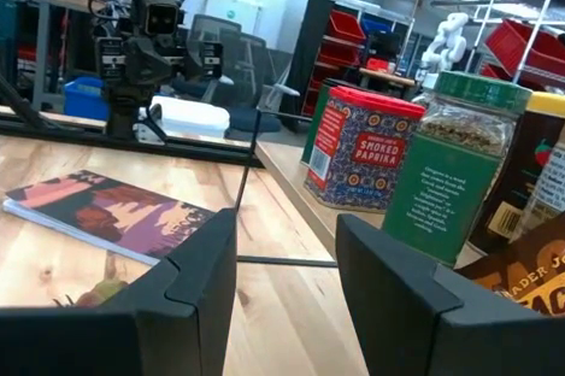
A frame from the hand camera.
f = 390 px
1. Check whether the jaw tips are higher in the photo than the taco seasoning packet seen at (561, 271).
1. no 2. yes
2
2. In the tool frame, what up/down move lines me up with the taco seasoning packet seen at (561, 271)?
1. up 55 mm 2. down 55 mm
2
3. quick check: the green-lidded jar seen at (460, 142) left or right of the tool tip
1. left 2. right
2
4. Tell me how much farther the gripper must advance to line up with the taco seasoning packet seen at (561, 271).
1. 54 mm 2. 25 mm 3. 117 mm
1
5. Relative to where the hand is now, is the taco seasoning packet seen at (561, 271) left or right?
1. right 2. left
1
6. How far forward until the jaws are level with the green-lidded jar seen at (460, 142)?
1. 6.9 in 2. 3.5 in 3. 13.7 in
2
